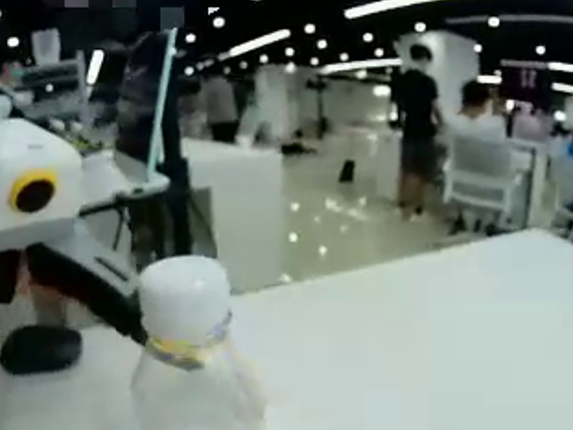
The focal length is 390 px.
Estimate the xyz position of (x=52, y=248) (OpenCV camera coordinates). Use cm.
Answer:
(-13.7, 1.5, 20.1)

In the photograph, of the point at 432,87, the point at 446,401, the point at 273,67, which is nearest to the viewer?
the point at 446,401

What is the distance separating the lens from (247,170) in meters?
1.906

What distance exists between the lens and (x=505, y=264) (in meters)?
0.626

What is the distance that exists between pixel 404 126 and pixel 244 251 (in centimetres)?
219.3

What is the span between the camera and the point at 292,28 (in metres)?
5.170

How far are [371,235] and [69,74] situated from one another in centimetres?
365.8

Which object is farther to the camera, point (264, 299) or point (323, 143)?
point (323, 143)

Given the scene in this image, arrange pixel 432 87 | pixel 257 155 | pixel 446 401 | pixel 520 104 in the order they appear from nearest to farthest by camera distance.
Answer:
1. pixel 446 401
2. pixel 257 155
3. pixel 520 104
4. pixel 432 87

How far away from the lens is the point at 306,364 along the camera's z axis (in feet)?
1.177

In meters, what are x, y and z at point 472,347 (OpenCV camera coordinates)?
(0.214, 0.134, 0.386)

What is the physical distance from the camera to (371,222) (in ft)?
11.835

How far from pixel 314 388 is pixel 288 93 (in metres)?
5.390

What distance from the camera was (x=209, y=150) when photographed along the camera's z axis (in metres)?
2.152

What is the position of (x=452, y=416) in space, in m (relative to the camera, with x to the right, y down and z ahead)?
(0.151, 0.161, 0.284)

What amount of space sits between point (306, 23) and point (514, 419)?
18.667 ft

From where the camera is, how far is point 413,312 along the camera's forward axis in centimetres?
46.1

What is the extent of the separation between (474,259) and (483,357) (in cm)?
31.3

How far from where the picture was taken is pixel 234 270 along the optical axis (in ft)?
6.723

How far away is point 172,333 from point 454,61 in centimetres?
601.4

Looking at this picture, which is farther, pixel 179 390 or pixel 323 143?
pixel 323 143

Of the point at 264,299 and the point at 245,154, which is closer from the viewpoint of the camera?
the point at 264,299

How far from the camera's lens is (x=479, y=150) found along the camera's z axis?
238.2cm
